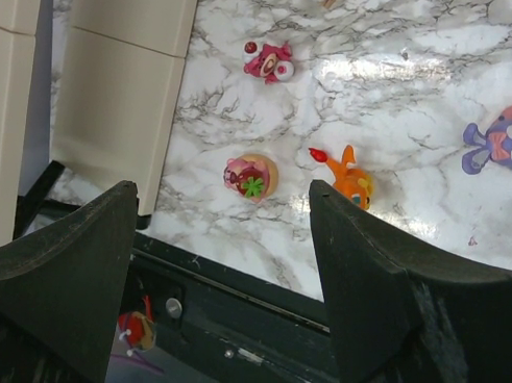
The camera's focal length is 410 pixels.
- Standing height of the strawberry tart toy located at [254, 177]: 2 inches
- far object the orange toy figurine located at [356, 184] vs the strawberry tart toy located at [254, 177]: the strawberry tart toy
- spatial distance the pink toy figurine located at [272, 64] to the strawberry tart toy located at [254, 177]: 5 inches
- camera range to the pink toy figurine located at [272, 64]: 17 inches
